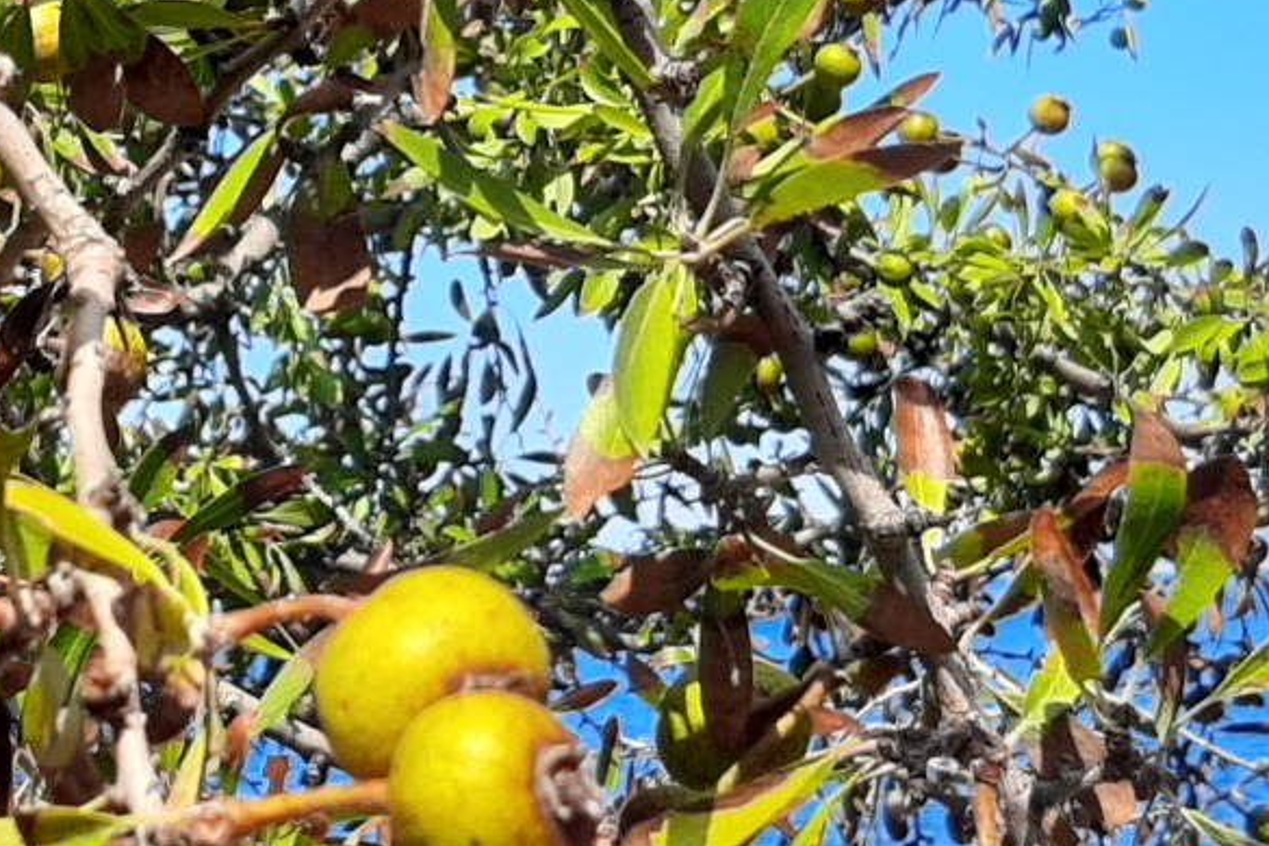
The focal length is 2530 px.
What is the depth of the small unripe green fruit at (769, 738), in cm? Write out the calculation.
Endpoints: (656, 725), (813, 725)
True size ≈ 2.8 cm
Apparent size = 813 - 656 = 157 px
Depth = focal length × true size / apparent size = 2530 × 2.8 / 157 = 45.1 cm
